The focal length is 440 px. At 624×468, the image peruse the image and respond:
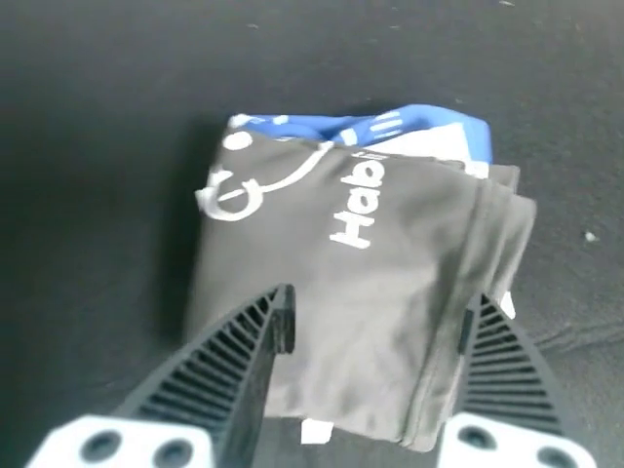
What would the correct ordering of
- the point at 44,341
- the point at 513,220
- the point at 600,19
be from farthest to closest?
the point at 600,19, the point at 44,341, the point at 513,220

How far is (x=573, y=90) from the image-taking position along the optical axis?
0.351m

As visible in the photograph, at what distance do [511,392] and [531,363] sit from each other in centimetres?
1.1

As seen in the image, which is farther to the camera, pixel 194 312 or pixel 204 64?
pixel 204 64

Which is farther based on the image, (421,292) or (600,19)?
(600,19)

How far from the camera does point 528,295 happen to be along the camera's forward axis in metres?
0.313

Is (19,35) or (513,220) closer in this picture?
(513,220)

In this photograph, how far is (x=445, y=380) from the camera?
0.750 feet

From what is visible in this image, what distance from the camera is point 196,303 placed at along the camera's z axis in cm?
23.2

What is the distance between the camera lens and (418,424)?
233 millimetres

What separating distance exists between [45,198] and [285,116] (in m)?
0.168

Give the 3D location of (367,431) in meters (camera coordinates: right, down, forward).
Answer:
(0.032, 0.109, 0.237)

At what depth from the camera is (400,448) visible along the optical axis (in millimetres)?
284

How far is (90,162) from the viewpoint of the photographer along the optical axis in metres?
0.300

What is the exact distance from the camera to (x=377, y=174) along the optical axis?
0.781 feet

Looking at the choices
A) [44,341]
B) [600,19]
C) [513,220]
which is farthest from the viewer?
[600,19]

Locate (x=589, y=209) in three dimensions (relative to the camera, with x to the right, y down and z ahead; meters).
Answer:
(0.211, -0.014, 0.332)

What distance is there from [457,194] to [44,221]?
25.6cm

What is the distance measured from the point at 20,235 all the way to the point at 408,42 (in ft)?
1.006

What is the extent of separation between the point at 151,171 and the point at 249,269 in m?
0.120

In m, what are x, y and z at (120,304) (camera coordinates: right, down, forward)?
(-0.119, 0.049, 0.284)

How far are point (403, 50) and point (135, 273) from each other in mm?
255

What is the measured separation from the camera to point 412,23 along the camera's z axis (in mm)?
348
